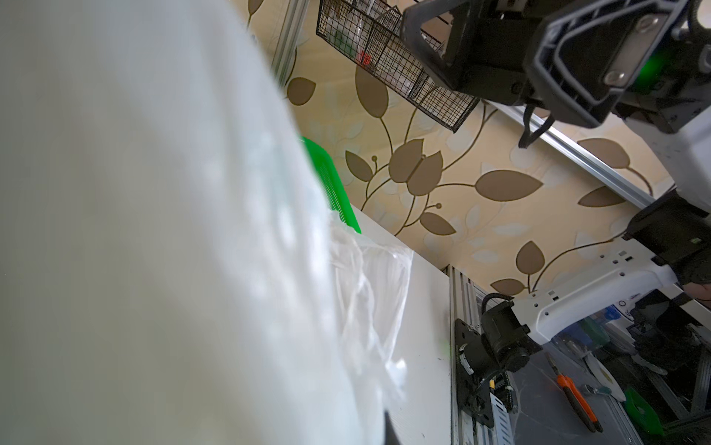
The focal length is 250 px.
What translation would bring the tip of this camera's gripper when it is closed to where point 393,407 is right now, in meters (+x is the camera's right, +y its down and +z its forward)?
(0.057, 0.207, 0.271)

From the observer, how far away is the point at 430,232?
76.7cm

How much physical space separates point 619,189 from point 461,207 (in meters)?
0.329

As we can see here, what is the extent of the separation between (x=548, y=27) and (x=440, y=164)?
22.74 inches

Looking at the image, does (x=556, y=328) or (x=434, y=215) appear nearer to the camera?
(x=556, y=328)

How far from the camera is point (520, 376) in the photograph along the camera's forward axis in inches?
22.04

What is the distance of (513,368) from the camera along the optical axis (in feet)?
1.398

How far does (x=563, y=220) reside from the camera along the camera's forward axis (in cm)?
63.6

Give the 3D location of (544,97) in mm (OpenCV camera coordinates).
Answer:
(113, -69, 147)

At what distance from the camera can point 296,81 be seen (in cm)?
72.8

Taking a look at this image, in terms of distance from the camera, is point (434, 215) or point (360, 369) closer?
point (360, 369)

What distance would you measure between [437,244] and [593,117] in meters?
0.642

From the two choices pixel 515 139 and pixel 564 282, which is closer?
pixel 564 282

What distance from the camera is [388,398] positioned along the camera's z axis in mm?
367

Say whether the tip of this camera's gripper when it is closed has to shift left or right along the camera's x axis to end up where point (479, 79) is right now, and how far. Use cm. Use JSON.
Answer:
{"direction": "right", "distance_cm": 10.8}

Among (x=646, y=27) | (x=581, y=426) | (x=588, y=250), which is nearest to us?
(x=646, y=27)

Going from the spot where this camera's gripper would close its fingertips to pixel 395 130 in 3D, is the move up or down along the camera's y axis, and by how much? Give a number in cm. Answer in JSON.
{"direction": "up", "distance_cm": 28.7}

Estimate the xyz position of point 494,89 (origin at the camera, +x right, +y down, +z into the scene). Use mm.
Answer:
(116, -103, 206)

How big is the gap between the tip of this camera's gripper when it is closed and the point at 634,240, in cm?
46.6

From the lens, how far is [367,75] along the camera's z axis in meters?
0.662

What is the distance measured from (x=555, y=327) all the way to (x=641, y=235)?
0.166 m

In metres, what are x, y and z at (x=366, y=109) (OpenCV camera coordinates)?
(0.034, -0.294, 0.693)

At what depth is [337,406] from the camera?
6.7 cm

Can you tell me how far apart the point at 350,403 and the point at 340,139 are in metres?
0.633

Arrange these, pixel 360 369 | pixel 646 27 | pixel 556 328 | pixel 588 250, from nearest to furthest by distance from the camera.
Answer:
pixel 646 27
pixel 360 369
pixel 556 328
pixel 588 250

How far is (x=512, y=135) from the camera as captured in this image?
23.82 inches

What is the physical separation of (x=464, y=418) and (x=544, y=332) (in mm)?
186
